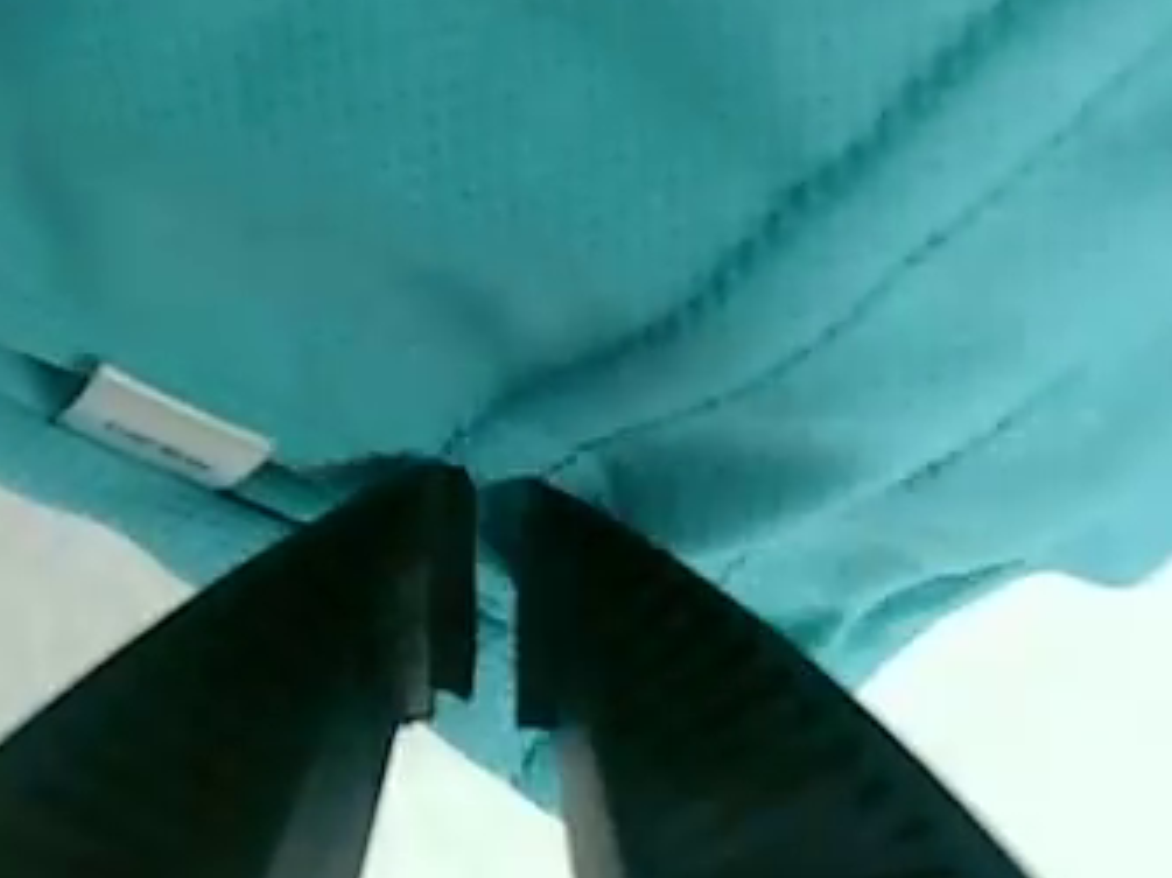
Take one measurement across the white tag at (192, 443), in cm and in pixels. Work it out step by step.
Real span ≈ 1.5 cm
Opposite edges: (83, 394), (252, 471)
Apparent span = √((252 - 83)² + (471 - 394)²) = 186 px
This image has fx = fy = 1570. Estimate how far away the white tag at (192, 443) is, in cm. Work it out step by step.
Depth = focal length · real span / apparent span = 1570 · 1.5 / 186 = 12.7 cm
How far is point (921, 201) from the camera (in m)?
0.12
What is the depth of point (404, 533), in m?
0.12
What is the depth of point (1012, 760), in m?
0.14
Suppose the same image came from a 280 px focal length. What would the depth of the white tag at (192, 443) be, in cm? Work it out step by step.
Depth = focal length · real span / apparent span = 280 · 1.5 / 186 = 2.3 cm
